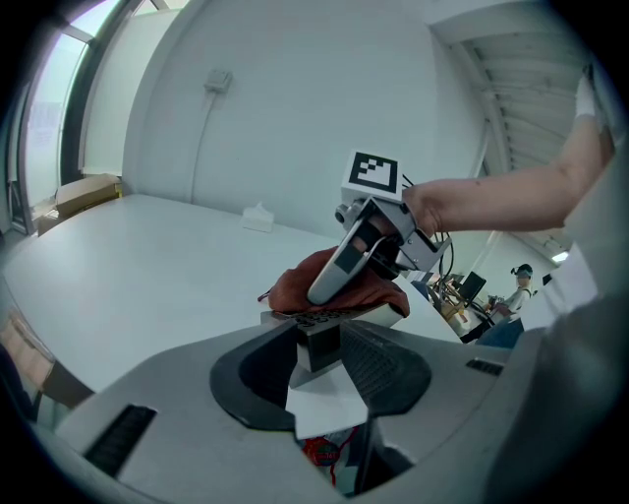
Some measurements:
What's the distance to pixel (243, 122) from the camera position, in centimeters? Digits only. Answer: 42.7
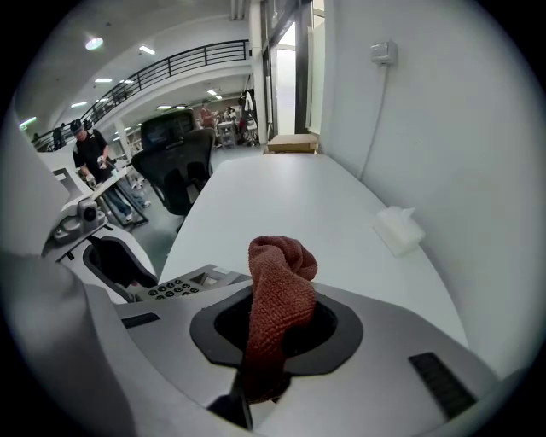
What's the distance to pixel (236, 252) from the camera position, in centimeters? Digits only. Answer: 24.4
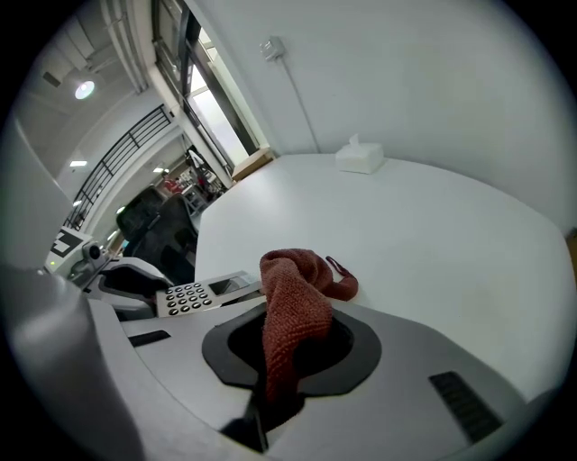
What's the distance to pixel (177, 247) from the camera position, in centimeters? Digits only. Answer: 75.9
